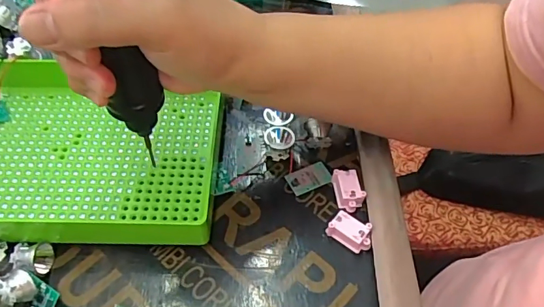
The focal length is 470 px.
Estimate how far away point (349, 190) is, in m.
0.33
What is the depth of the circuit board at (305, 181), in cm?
35.2
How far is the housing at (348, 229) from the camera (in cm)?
32.0
